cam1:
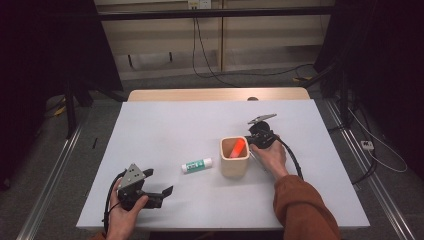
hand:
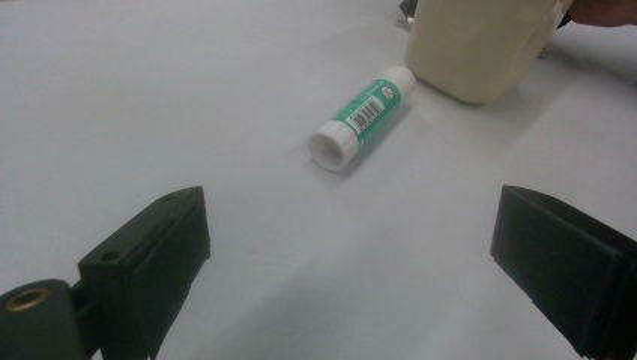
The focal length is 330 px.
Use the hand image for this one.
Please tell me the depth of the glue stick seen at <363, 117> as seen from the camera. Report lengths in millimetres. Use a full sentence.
The depth of the glue stick seen at <363, 117> is 185 millimeters.

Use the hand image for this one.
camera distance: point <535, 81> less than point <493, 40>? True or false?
False.

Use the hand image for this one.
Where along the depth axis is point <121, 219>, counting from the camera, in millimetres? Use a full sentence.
The camera is separated from point <121, 219> by 154 millimeters.

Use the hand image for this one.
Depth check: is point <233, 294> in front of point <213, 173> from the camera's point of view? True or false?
True.

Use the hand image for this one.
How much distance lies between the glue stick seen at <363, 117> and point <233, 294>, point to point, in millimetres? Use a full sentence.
Point <233, 294> lies at a distance from the glue stick seen at <363, 117> of about 115 millimeters.

